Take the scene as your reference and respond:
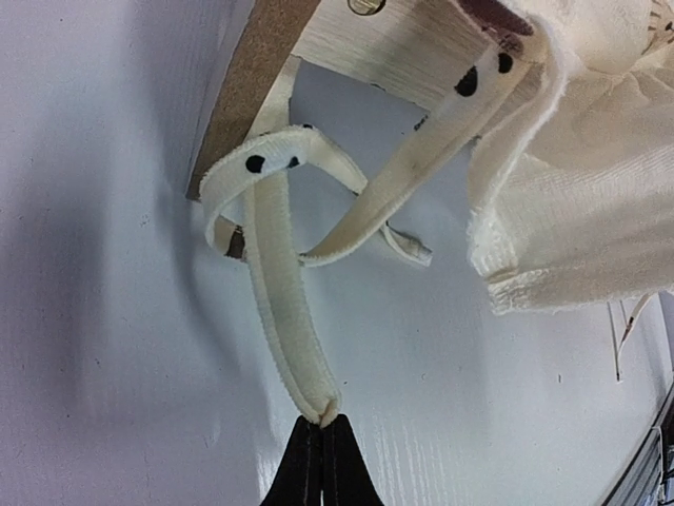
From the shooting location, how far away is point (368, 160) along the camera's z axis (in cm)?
20.1

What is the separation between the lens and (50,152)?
0.386ft

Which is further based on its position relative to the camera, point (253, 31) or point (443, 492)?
point (443, 492)

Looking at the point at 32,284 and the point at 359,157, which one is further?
the point at 359,157

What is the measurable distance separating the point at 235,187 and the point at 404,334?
11.3 centimetres

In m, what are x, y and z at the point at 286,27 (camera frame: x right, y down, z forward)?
(-0.009, -0.052, 0.073)

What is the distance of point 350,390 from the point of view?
146 millimetres

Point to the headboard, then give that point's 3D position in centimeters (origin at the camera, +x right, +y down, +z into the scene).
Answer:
(254, 74), at (-1.9, -4.6, 8.6)

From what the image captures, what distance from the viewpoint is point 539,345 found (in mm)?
223

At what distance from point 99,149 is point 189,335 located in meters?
0.089

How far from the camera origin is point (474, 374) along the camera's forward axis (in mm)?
183

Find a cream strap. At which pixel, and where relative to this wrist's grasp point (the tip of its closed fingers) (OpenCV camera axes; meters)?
[276,306], offset (-0.013, -0.037, 0.001)

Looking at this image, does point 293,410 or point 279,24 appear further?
point 293,410

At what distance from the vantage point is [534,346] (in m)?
0.219

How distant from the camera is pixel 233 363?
0.128m

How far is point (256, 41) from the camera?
0.251 feet

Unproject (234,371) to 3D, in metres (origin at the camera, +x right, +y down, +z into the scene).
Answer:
(-0.035, 0.047, 0.127)

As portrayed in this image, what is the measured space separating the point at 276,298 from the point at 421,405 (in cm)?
10.9

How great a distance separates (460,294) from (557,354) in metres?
0.122
